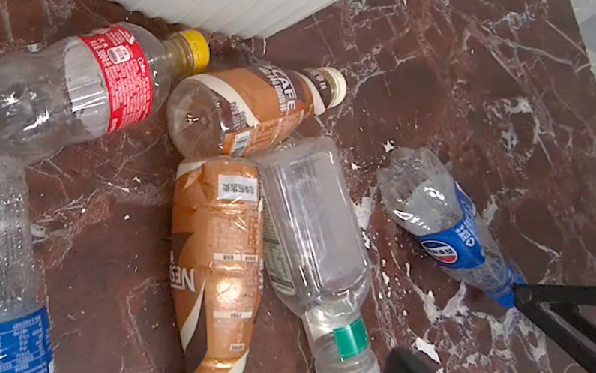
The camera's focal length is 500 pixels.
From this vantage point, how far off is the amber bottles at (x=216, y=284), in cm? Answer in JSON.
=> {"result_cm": 30.6}
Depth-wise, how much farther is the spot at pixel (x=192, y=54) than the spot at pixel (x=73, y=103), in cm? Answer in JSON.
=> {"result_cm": 7.2}
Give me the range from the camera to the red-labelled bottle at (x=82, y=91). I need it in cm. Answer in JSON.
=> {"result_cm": 26.2}
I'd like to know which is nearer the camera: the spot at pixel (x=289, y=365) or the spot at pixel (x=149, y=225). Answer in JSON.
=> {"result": "spot at pixel (x=149, y=225)"}
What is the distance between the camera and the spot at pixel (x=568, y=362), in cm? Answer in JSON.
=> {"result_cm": 60.5}
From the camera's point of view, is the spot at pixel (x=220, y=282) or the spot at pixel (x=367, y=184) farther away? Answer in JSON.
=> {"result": "spot at pixel (x=367, y=184)"}
